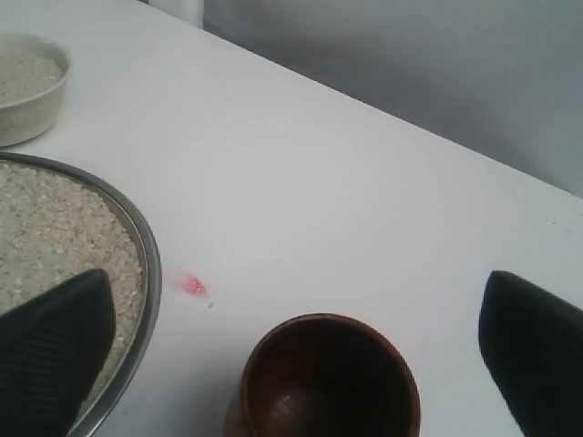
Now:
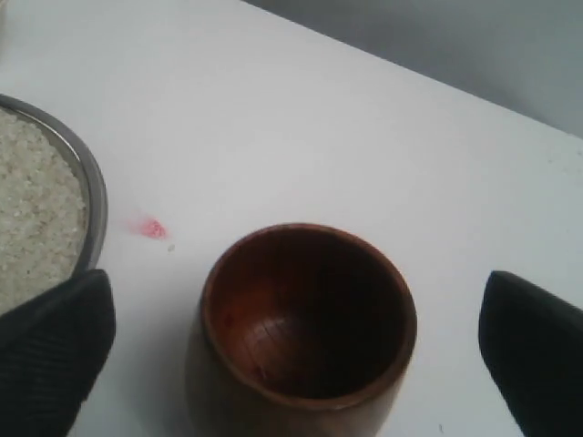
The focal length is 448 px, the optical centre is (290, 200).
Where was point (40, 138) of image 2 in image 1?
[101, 205]
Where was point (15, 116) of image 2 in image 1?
[80, 185]
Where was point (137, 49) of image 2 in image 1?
[176, 110]
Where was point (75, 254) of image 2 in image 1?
[135, 316]
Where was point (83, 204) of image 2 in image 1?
[140, 268]
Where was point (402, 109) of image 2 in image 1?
[415, 169]
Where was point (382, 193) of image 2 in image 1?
[397, 252]
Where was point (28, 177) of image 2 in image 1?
[92, 241]
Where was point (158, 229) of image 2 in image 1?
[199, 287]
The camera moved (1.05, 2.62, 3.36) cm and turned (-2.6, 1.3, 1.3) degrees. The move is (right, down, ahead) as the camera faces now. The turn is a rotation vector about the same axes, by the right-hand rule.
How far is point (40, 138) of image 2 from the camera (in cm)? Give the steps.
Match in image 1: (101, 205)
Lens distortion: small
Corrected for the turn = (101, 205) rotated by (2.6, -1.3, -1.3) degrees = (89, 189)
Shift in y = 189 - 138 = 51 px
Pixels from centre = 189 - 200 = -11 px
Depth = (focal length * move down - pixels from centre * move ahead) / shift = (448 * 2.62 - (-11) * 3.36) / 51 = (1173.76 - (-36.96)) / 51 = 1210.72 / 51 = 23.7 cm
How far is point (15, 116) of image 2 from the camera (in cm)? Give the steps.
Match in image 1: (80, 185)
Lens distortion: small
Corrected for the turn = (80, 185) rotated by (2.6, -1.3, -1.3) degrees = (66, 169)
Shift in y = 169 - 116 = 53 px
Pixels from centre = 169 - 200 = -31 px
Depth = (focal length * move down - pixels from centre * move ahead) / shift = (448 * 2.62 - (-31) * 3.36) / 53 = (1173.76 - (-104.16)) / 53 = 1277.92 / 53 = 24.1 cm
